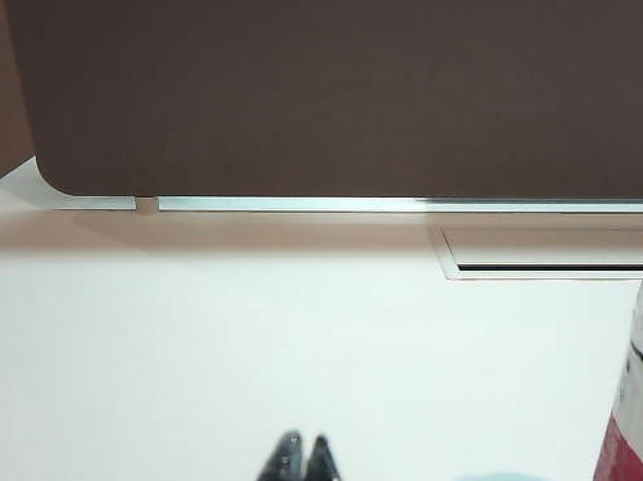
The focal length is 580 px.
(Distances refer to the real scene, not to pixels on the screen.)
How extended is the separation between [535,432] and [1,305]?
1.318ft

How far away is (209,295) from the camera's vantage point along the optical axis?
19.09 inches

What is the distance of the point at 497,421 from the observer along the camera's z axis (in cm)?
34.8

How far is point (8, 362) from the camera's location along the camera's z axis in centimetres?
41.0

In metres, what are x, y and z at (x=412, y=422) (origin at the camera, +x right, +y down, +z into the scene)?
(0.055, 0.109, 0.348)

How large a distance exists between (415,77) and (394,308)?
23.5cm

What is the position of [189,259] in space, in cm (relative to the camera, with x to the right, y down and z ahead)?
(-12.0, 1.7, 54.3)

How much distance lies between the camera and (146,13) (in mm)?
532

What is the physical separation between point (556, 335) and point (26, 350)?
379mm

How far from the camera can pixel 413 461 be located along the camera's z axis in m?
0.322

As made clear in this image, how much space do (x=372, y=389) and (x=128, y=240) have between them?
314mm

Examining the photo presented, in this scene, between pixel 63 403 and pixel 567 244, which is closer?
pixel 63 403

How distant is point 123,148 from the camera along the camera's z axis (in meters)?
0.601

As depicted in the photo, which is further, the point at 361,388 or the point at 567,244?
the point at 567,244

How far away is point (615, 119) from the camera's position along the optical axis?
1.892 ft

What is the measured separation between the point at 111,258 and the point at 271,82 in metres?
0.221

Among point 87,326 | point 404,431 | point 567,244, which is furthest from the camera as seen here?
point 567,244

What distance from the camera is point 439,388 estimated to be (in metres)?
0.376

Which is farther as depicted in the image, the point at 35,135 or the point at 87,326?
the point at 35,135

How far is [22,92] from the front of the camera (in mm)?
575

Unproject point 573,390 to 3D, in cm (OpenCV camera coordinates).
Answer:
(16.3, 9.8, 37.2)

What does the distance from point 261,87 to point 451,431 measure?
0.368 metres

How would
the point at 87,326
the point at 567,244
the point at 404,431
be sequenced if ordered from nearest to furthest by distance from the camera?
the point at 404,431 < the point at 87,326 < the point at 567,244
